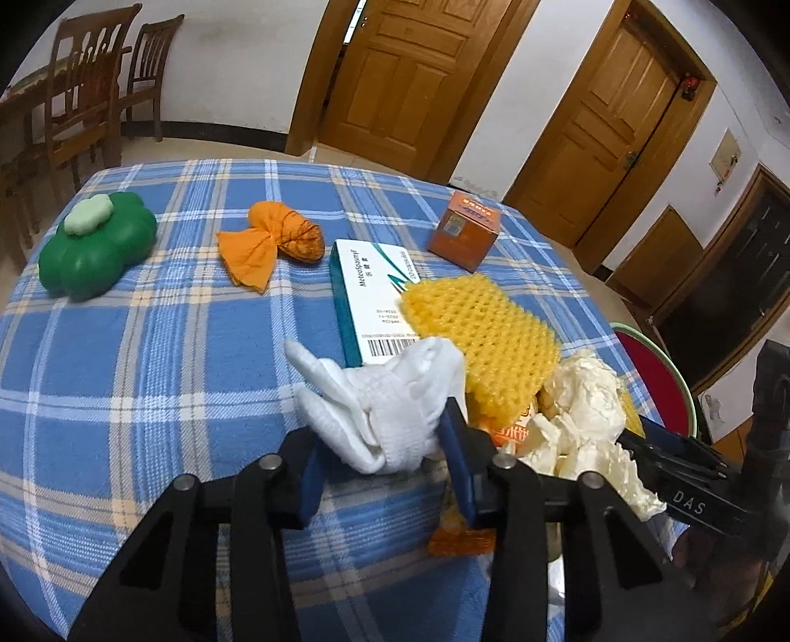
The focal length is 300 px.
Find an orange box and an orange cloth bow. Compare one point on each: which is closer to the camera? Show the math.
Orange box: pixel (467, 230), depth ≈ 21.7 cm
Orange cloth bow: pixel (248, 253), depth ≈ 15.8 cm
Comparison: 15.8 < 21.7
Closer to the camera: orange cloth bow
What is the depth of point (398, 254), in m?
0.188
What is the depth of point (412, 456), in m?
0.101
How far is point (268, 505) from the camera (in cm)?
6.2
